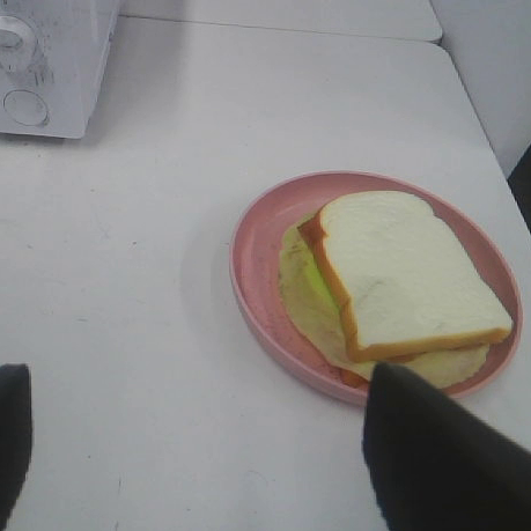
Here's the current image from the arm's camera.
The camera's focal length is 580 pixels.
[INFO] the pink plate at (297, 197) approach depth from the gripper tips: 14.2 inches
[INFO] the microwave at (22, 60) offset from the jaw tips along pointing direction: 14.2 inches
[INFO] the sandwich at (380, 284) left or right of hand: right
[INFO] jaw alignment to the microwave at (22, 60): left: 5.0 inches; up: 2.1 inches
[INFO] the pink plate at (297, 197) lateral offset from jaws: right: 3.5 inches
